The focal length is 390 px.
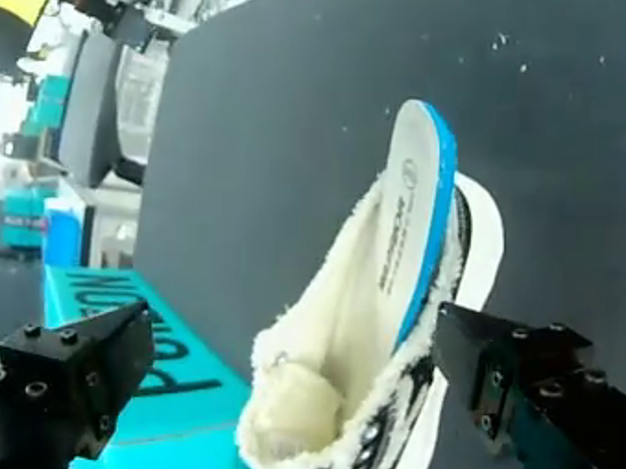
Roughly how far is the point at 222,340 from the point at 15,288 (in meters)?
1.498

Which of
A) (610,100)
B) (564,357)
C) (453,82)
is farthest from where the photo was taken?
(453,82)

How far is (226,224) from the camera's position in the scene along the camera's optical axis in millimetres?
403

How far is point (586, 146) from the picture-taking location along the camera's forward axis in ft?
0.536

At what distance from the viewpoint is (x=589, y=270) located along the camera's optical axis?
0.532 ft

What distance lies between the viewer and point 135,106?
2.582 m

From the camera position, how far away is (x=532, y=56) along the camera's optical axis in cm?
18.2

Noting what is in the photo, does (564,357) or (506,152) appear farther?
(506,152)

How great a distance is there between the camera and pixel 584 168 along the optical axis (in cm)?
16.5

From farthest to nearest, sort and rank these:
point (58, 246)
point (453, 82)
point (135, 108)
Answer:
1. point (135, 108)
2. point (58, 246)
3. point (453, 82)

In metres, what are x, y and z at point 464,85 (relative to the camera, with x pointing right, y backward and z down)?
(0.095, -0.216, -0.089)

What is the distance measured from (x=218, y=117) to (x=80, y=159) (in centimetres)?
102.7

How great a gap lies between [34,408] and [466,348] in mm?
96

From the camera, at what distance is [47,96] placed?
81.19 inches

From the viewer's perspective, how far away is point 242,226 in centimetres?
38.0

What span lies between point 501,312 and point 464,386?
12.6 cm

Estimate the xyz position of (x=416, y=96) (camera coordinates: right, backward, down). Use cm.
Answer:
(7.0, -24.2, -9.0)

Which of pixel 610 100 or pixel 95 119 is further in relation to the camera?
pixel 95 119

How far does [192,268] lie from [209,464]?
0.235 metres

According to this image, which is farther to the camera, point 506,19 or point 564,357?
point 506,19

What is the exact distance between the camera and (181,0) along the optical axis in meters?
2.535

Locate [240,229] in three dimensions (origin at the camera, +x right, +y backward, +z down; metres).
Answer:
(-0.071, -0.382, -0.004)

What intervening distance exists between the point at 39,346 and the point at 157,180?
0.535 metres
